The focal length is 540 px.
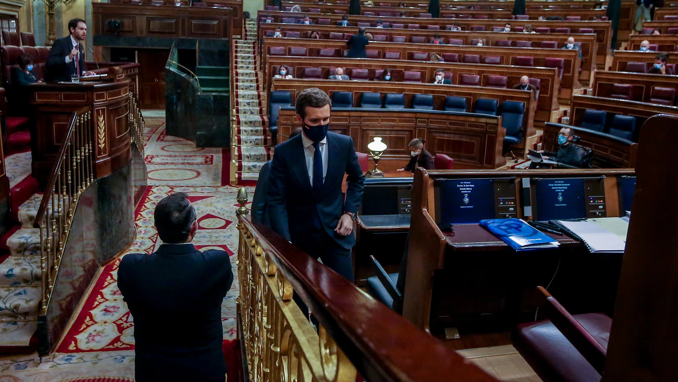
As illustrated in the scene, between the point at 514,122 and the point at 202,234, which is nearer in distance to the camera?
the point at 202,234

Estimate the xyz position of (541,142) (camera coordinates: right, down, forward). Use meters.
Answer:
(3.00, -0.72, 8.02)

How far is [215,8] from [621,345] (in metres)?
13.2

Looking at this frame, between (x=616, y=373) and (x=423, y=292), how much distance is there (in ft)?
6.48

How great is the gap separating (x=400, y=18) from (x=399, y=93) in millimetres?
5265

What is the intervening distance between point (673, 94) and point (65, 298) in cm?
778

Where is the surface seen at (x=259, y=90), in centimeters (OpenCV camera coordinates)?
(-148, -188, 1015)

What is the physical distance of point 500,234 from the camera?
273cm

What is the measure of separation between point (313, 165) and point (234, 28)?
40.6 ft

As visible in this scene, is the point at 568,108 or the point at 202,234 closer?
the point at 202,234

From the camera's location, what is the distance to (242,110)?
9.29m

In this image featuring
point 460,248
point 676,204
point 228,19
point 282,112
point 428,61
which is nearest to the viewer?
point 676,204

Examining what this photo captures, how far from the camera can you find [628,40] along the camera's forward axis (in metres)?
13.7

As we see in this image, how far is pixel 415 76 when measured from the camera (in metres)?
9.36

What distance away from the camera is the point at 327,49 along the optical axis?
10.6 meters

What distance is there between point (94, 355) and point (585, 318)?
108 inches

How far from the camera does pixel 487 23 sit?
13.0 metres

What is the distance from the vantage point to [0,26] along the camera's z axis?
8.82 m

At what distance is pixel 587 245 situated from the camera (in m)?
2.60

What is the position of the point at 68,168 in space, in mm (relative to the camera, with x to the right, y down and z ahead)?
(-1873, -156, 3762)

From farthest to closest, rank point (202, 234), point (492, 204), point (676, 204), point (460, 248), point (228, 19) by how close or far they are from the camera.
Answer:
point (228, 19) > point (202, 234) > point (492, 204) > point (460, 248) > point (676, 204)

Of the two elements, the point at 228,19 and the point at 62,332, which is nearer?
the point at 62,332

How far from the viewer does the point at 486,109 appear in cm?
828
